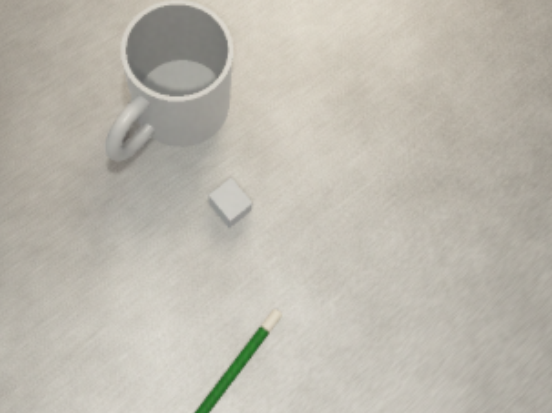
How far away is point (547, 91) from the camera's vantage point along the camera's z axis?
586 mm

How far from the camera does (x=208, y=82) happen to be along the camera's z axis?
1.842ft

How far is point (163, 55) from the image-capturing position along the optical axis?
1.799 feet

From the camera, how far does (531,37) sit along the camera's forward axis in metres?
0.60

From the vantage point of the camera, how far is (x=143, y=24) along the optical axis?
1.599ft

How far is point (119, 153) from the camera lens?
49.5 centimetres

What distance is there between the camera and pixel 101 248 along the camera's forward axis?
532 mm

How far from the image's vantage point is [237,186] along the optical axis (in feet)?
1.72

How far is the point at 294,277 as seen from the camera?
0.54 meters
